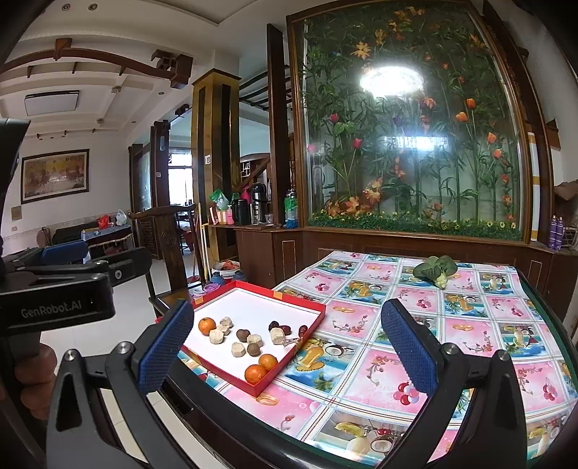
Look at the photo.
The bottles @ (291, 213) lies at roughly 5.8 ft from the camera.
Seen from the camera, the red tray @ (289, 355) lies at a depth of 1.1 ft.
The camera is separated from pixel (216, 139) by 7.0 ft.
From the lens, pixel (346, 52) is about 4.2 ft away.
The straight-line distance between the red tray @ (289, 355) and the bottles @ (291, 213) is 4.9 ft.
